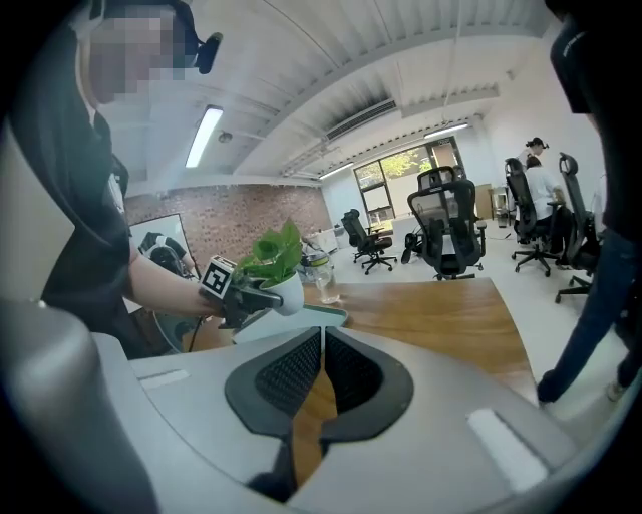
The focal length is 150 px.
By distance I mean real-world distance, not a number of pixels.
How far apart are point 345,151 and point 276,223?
2.92m

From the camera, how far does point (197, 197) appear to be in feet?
7.21

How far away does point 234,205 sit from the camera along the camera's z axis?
9.272ft

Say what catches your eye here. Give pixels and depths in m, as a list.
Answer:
- pot [285,294]: 0.320 m
- tray [324,315]: 0.422 m

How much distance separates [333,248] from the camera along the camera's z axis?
4908 mm

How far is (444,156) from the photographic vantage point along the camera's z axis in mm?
3279

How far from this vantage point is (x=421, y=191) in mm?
976

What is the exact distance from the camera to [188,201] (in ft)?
6.77

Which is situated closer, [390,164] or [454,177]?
[454,177]

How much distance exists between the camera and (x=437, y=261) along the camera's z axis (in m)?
1.05

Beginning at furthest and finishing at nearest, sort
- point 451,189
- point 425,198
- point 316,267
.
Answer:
point 425,198 → point 451,189 → point 316,267

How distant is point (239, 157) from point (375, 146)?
3882mm

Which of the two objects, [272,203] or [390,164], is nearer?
[272,203]

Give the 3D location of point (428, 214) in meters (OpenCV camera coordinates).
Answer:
(0.831, -0.288, 1.037)

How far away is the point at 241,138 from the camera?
2.07 metres

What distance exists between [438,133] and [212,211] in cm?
528.1

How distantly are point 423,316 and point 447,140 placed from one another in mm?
5573

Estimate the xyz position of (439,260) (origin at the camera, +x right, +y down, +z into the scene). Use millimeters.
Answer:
(927, 78, 1031)
